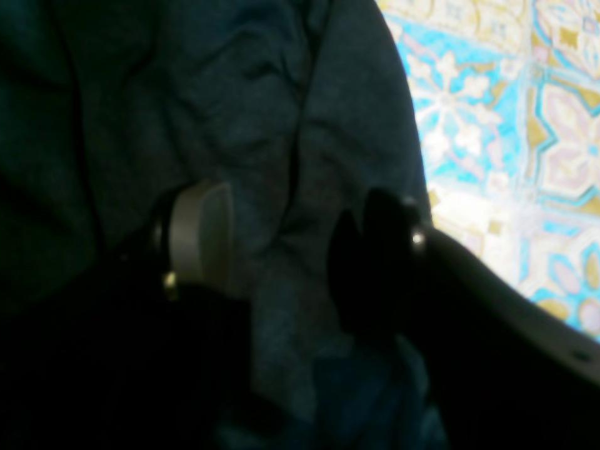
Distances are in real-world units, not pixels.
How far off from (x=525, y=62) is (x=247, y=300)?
198mm

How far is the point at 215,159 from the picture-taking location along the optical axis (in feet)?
0.427

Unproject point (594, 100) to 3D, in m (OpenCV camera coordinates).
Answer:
(0.165, -0.070, 0.194)

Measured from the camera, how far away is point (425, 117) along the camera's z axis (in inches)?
6.56

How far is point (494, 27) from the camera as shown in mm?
191

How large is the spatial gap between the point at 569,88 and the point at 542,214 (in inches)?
3.21

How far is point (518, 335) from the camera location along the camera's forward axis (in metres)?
0.056

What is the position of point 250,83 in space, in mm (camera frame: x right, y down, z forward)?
(-21, -59, 143)

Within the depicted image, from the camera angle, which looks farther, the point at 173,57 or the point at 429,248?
the point at 173,57

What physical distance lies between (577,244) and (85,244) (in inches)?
8.20

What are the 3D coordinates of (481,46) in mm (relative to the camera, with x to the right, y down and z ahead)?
(97, -96, 186)

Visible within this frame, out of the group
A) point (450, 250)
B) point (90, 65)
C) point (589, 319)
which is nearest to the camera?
point (450, 250)

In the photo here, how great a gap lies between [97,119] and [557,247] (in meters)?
0.200

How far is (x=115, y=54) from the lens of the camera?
120 millimetres

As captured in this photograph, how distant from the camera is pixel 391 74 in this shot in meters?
0.153

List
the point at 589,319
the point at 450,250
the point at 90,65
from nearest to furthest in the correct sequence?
the point at 450,250 < the point at 90,65 < the point at 589,319

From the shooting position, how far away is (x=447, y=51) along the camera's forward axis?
18.0 cm

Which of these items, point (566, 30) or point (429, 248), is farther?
point (566, 30)

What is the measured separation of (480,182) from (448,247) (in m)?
0.103

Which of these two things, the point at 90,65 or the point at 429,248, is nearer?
the point at 429,248

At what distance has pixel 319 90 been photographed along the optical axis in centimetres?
14.2

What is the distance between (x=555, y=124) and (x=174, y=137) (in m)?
0.191

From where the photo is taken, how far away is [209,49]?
0.457 ft
